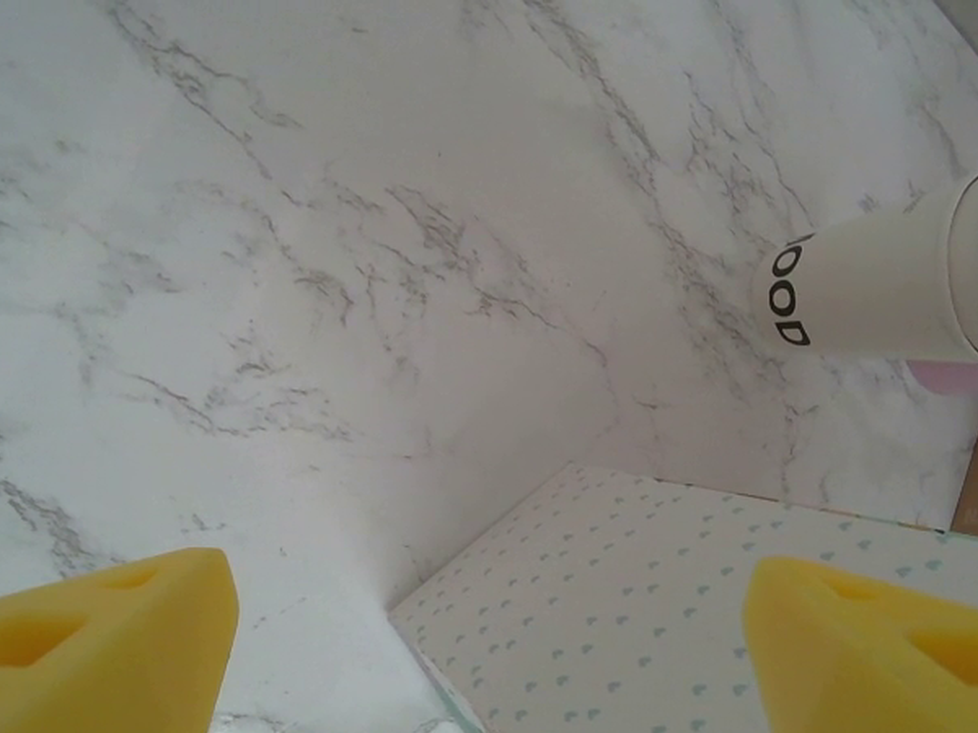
**Question:** Is the gap between the fingertips and the lettered white cup near column 881, row 285 smaller than 13 centimetres?
**Answer:** No.

